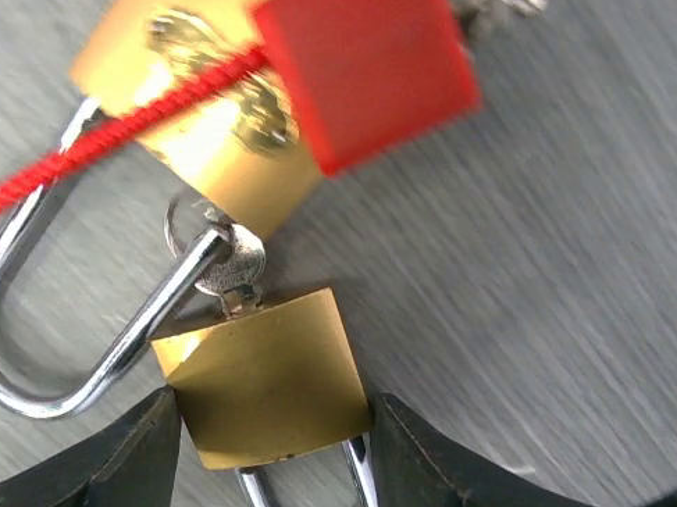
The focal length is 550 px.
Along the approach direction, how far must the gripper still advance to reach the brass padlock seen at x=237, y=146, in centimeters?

2.2

